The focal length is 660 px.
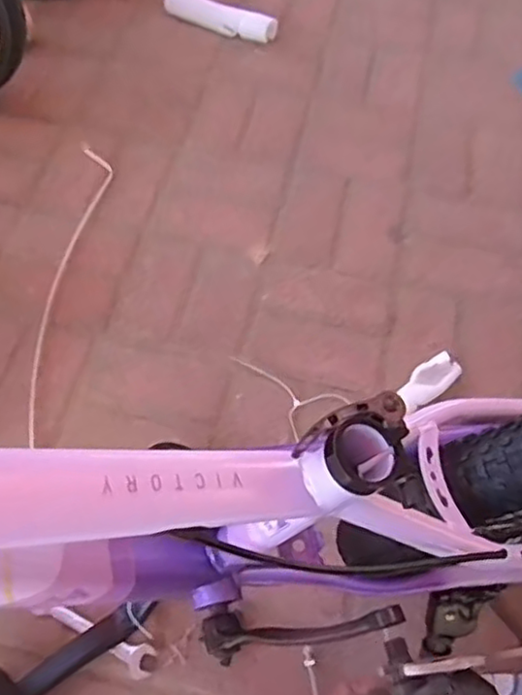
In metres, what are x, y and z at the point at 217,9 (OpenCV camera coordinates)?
(-0.083, -0.650, 1.257)

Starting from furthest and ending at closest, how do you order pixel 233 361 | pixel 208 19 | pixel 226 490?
pixel 208 19, pixel 233 361, pixel 226 490

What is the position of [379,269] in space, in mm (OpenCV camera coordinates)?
(182, -120, 1015)

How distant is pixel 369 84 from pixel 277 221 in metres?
0.39

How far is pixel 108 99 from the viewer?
115.4 centimetres

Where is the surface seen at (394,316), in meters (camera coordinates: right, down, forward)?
(0.197, -0.045, 0.978)

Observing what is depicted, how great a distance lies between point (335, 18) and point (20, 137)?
2.194ft

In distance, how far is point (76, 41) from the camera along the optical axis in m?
1.27

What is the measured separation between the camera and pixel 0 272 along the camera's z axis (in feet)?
3.17

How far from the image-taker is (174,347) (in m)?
0.94

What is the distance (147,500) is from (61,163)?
90.3 centimetres

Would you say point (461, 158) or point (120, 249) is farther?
point (461, 158)

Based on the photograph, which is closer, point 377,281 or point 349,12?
point 377,281

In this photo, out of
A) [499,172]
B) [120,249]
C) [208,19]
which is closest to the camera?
[120,249]

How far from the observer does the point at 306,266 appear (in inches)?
39.55

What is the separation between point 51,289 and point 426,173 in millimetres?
650

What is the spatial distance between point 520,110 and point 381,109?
10.37 inches

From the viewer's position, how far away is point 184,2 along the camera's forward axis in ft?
4.18

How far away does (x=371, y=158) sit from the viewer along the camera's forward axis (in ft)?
3.76

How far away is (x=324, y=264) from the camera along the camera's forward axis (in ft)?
3.30

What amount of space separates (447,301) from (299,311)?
22.8 centimetres

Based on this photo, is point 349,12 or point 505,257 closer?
point 505,257

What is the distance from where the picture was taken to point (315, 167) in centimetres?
111.3
